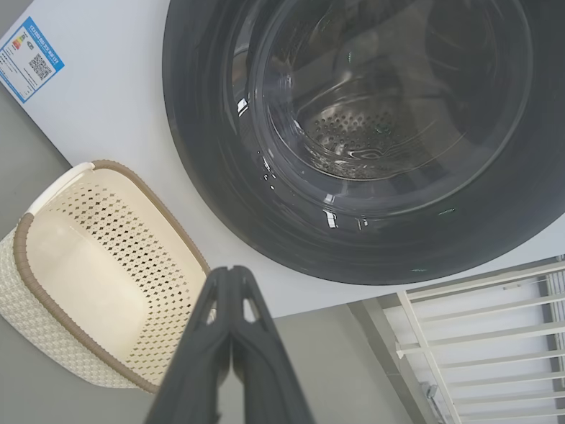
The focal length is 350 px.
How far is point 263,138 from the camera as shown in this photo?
0.423 meters

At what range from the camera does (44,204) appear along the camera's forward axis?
321 mm

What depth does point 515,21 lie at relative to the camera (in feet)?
1.076

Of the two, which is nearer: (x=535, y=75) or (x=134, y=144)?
(x=535, y=75)

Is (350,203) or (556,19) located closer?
(556,19)

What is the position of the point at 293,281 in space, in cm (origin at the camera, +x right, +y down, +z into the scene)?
(1.5, 10.8, 54.4)

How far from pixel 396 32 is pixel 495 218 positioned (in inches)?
8.84

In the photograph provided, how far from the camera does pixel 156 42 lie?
37.2cm

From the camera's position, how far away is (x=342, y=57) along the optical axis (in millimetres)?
382

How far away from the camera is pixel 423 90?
1.263 feet

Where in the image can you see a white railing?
(506, 351)

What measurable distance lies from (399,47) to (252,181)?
0.209 meters

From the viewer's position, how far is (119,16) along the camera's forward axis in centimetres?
36.1

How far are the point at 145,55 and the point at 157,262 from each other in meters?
0.293

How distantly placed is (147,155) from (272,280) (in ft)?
0.859

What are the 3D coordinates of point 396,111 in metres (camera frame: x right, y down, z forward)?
(0.123, -0.109, 0.402)

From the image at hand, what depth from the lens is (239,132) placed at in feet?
1.337
